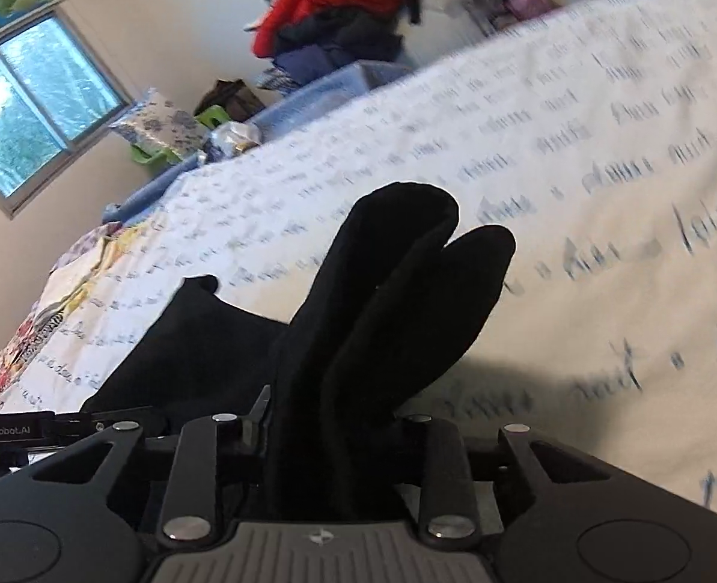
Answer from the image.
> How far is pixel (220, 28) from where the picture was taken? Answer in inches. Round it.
approximately 98 inches
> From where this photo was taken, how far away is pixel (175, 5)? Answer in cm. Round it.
approximately 240 centimeters
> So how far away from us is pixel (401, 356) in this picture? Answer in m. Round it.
approximately 0.11 meters
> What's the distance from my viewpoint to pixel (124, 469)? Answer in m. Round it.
approximately 0.07 meters
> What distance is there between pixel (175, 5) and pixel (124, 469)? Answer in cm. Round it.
approximately 326 centimeters
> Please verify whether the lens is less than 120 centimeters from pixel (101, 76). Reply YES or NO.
NO
